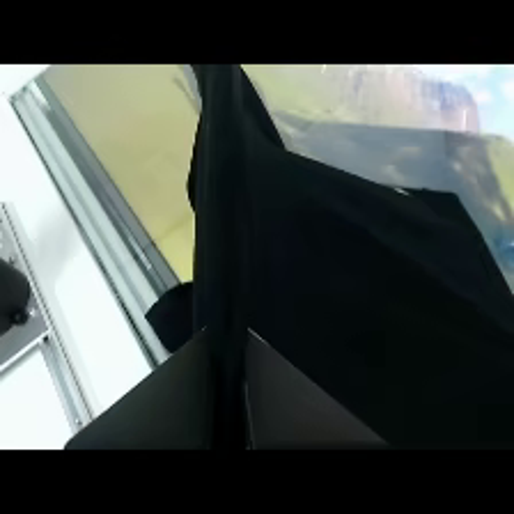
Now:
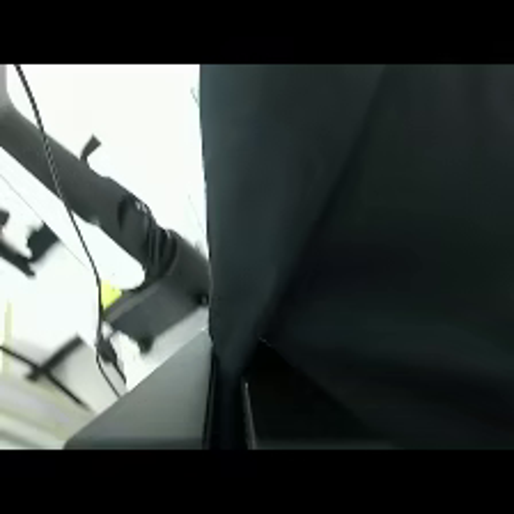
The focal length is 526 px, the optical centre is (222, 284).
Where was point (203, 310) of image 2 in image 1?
[23, 329]
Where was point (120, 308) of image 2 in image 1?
out of view
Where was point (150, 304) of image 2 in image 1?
out of view
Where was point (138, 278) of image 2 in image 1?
out of view
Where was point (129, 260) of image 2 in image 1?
out of view
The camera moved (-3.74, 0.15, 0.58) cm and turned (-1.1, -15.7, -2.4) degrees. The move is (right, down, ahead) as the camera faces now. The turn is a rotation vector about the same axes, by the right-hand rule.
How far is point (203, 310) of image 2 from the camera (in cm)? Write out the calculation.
Match in image 1: (23, 329)
Lens distortion: small
Without the rotation = (23, 329) rotated by (1.1, 15.7, 2.4) degrees = (175, 311)
Disparity in x = 175 − 203 = -28 px
Pixels from centre = 175 − 222 = -47 px
Depth = (focal length × move right − pixels from centre × move ahead) ÷ disparity = (526 × (-3.74) − (-47) × 0.58) ÷ (-28) = (-1967.24 − (-27.26)) ÷ (-28) = -1939.98 ÷ (-28) = 69.3 cm
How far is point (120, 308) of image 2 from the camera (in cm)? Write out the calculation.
Match in image 1: out of view, so can't triangulate
Depth ≈ 71.6 cm
